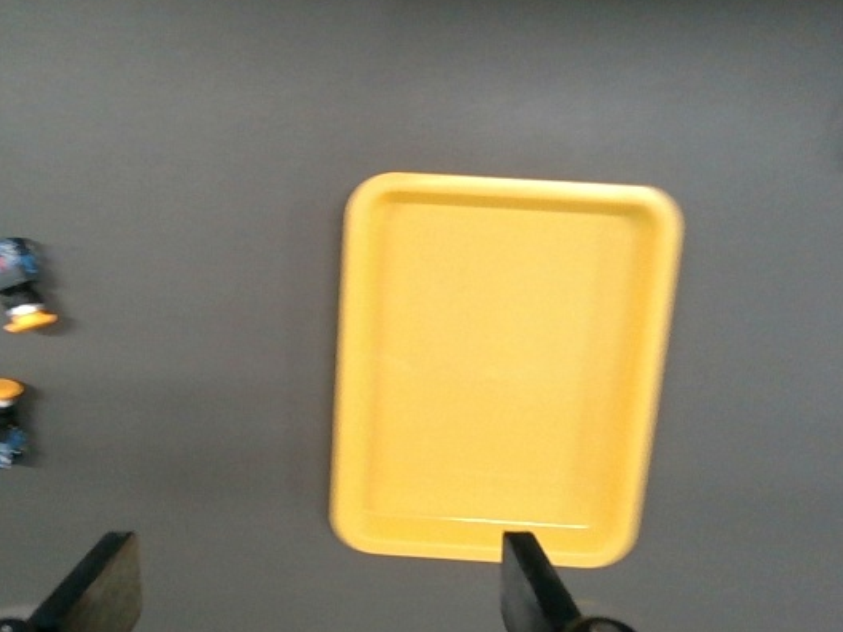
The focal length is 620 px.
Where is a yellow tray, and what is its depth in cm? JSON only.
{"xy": [506, 366], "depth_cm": 54.2}
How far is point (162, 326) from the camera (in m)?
0.55
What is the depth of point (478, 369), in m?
0.54
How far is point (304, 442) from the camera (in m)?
0.57
